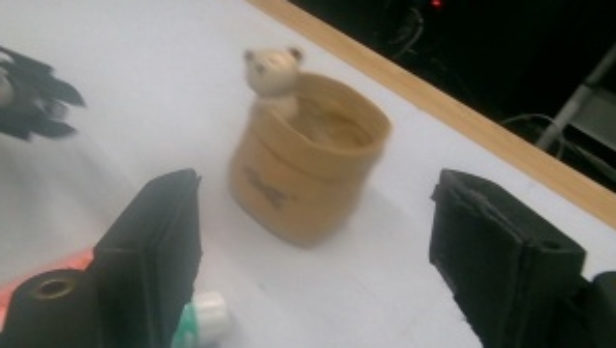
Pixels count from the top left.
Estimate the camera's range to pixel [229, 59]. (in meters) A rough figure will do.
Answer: 0.43 m
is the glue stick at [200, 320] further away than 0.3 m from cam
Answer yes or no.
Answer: no
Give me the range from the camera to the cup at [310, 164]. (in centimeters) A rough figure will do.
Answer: 23 cm
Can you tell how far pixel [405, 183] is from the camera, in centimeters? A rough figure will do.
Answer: 35 cm
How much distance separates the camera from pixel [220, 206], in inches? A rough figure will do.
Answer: 11 in
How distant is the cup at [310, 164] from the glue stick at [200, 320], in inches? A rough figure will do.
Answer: 4 in
